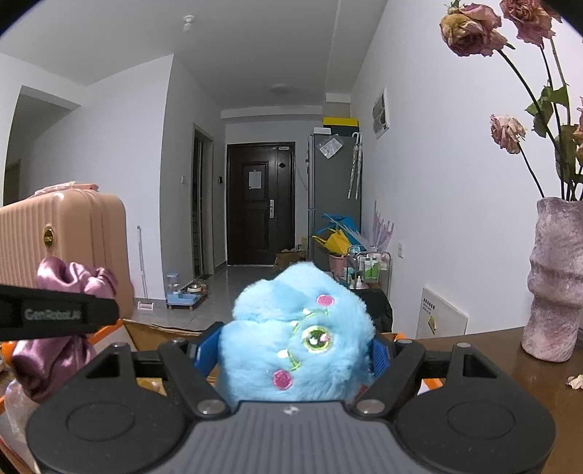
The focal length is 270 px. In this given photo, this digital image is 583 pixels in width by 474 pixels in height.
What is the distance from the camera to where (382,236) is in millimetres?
2012

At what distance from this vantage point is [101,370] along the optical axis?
0.218 feet

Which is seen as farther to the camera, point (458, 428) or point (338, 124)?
point (338, 124)

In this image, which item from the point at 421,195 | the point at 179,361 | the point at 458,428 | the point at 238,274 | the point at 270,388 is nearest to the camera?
the point at 458,428

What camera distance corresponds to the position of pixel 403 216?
5.082 feet

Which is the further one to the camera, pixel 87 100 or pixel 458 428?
pixel 87 100

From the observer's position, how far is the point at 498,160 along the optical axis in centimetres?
63.0

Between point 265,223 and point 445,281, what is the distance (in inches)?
148.70

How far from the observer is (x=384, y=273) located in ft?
5.852

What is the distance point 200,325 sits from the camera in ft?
7.382

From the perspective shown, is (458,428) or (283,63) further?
(283,63)

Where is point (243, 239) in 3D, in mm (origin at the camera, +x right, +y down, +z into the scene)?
(-834, -402, 4617)

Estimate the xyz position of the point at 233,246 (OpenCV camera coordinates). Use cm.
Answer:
(-102.5, -29.2, 464.0)

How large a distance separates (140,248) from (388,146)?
2413 millimetres

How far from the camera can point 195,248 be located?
3414mm

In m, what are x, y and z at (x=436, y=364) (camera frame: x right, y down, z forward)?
(0.051, 0.036, 0.082)

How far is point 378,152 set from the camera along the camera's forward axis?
2003 millimetres

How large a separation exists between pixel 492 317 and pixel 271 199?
4.114 meters

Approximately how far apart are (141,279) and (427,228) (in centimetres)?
258.4

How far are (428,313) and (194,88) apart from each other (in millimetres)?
3446

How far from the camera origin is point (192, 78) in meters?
2.624

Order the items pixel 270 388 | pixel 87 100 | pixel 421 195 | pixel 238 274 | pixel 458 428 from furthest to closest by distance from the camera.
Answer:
pixel 238 274 > pixel 87 100 > pixel 421 195 > pixel 270 388 > pixel 458 428

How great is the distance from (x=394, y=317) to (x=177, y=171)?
257.4 centimetres
